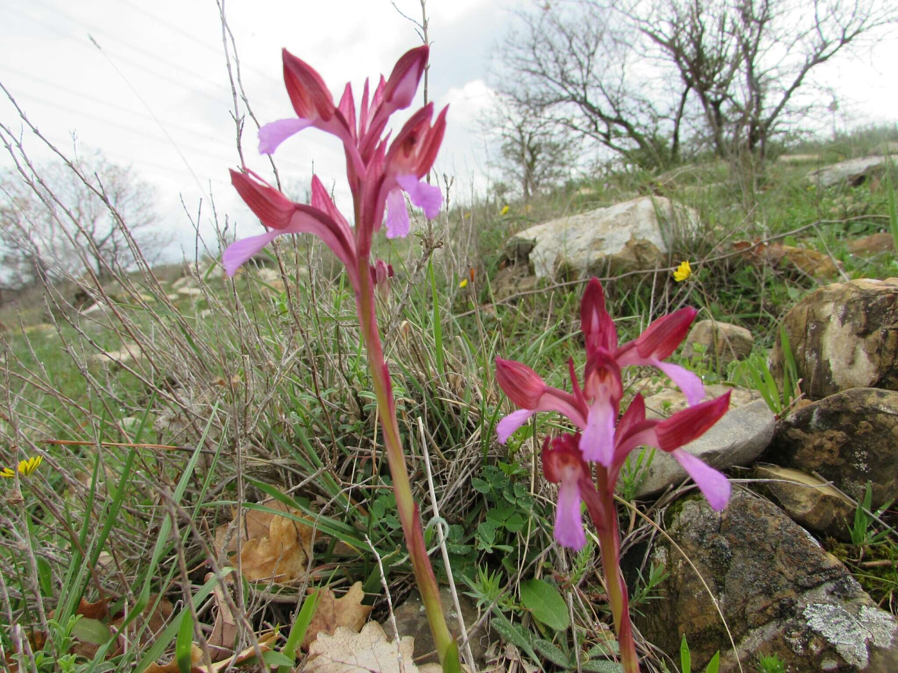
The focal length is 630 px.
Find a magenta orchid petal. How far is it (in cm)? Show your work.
Location: (596, 320)
Opposite edges: (590, 279), (602, 347)
Size in the image = sqrt((602 - 590)^2 + (347 - 279)^2) = 69 px
Physical size: about 2.4 cm
Distance = focal length * physical size / size in the image = 630 * 2.4 / 69 = 21.9 cm
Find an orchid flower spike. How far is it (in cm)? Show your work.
Location: (363, 163)
Opposite edges: (232, 274), (427, 48)
Size in the image = sqrt((427 - 232)^2 + (274 - 48)^2) = 298 px
Physical size: about 10.3 cm
Distance = focal length * physical size / size in the image = 630 * 10.3 / 298 = 21.8 cm
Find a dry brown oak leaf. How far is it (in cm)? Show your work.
Location: (269, 544)
Opposite edges: (215, 530), (311, 554)
Size in the image = sqrt((311 - 215)^2 + (554 - 530)^2) = 99 px
Physical size: about 5.9 cm
Distance = focal length * physical size / size in the image = 630 * 5.9 / 99 = 37.5 cm
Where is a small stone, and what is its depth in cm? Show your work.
Location: (603, 238)
Opposite edges: (514, 256), (698, 218)
Size in the image = sqrt((698 - 514)^2 + (256 - 218)^2) = 188 px
Physical size: about 30.2 cm
Distance = focal length * physical size / size in the image = 630 * 30.2 / 188 = 101.2 cm
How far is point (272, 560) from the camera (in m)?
0.38
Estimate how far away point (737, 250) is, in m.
0.92
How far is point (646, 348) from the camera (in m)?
0.22
